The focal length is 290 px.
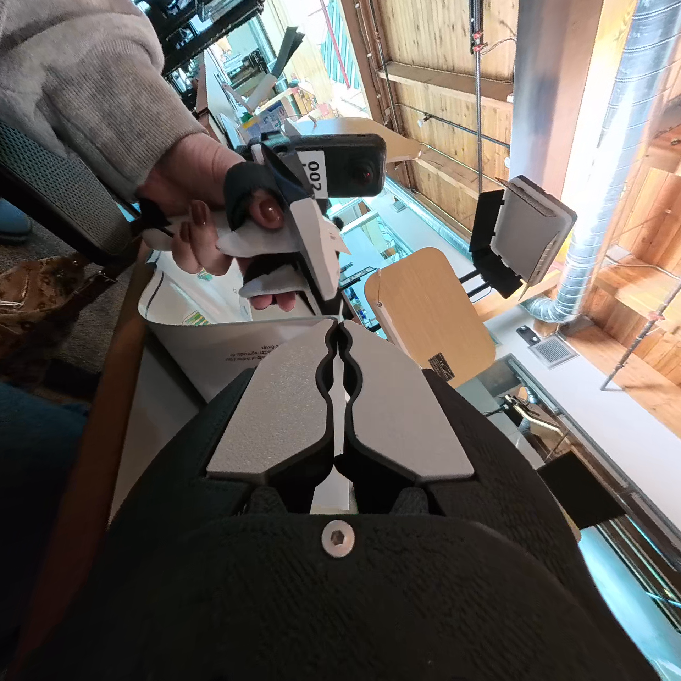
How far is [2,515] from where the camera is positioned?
0.179m

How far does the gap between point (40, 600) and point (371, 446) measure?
131 millimetres

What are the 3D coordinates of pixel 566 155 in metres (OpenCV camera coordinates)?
(1.798, -1.466, 2.269)

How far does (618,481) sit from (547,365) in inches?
55.50

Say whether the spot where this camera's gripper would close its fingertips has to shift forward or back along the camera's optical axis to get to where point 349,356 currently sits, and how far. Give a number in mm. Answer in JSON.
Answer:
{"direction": "back", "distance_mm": 43}

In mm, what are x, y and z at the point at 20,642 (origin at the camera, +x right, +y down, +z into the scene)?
(-104, 98, 93)

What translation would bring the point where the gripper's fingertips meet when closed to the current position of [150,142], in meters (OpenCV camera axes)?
(-0.111, -0.108, 0.023)

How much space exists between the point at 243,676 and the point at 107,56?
0.810ft

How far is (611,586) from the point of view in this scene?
2677mm

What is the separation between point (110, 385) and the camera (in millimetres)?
150

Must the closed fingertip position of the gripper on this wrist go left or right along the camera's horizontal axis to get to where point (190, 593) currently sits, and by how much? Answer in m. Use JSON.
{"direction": "left", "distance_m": 0.022}

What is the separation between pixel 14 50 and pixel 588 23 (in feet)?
9.217

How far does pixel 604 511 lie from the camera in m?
1.275

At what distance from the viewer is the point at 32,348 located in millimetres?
419

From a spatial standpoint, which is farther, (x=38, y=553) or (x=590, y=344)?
(x=590, y=344)

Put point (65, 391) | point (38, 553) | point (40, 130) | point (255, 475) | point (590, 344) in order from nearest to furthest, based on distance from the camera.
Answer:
point (255, 475)
point (40, 130)
point (38, 553)
point (65, 391)
point (590, 344)

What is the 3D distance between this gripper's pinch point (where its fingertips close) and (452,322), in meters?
0.630

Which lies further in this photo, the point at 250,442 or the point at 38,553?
the point at 38,553

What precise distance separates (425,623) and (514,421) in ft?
6.482

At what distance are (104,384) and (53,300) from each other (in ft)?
1.767

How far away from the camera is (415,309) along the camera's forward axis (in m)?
0.697

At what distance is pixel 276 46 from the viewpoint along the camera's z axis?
14.174ft

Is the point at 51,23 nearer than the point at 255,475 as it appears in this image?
No

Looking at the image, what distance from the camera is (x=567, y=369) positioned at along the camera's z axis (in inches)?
145.40

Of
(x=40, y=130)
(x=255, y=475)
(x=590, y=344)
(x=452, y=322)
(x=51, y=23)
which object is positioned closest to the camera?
(x=255, y=475)

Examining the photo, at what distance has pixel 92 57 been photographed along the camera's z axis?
0.478 ft

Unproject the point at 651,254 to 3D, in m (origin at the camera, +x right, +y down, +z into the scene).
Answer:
(2.911, -0.803, 2.678)
